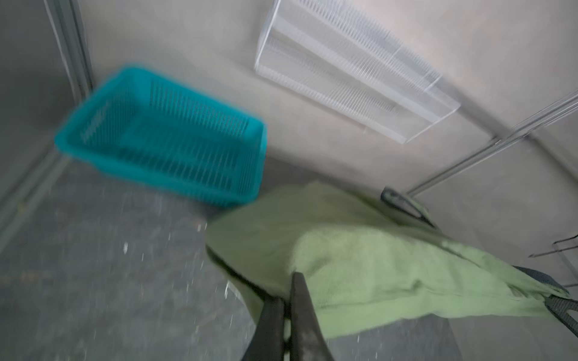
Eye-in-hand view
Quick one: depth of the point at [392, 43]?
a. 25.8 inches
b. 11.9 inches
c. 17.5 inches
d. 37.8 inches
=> c
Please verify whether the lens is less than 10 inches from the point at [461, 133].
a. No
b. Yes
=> a
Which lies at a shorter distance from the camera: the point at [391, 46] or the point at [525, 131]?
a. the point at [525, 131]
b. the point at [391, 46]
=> b
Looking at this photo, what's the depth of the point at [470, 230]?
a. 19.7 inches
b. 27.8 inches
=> b
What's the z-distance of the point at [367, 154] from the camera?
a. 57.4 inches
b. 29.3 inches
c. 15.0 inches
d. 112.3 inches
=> b
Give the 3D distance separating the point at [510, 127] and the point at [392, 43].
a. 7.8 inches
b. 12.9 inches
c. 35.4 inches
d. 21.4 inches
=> d
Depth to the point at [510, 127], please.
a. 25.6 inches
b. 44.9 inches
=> a
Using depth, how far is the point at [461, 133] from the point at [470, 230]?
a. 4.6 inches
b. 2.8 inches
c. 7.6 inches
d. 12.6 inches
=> d
